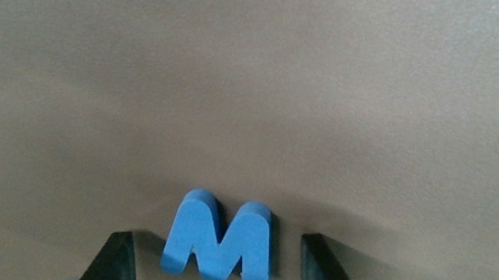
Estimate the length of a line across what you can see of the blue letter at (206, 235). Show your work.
Real size: about 3.3 cm
Edge pixels: (171, 226), (269, 251)
Size in the image = sqrt((269 - 171)^2 + (251 - 226)^2) = 101 px
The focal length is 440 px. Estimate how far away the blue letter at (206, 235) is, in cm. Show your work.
Depth = focal length * real size / size in the image = 440 * 3.3 / 101 = 14.4 cm
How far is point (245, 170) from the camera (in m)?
0.14
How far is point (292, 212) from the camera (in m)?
0.15
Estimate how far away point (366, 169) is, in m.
0.14
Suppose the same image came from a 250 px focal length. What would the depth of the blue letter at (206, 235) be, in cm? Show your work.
Depth = focal length * real size / size in the image = 250 * 3.3 / 101 = 8.2 cm
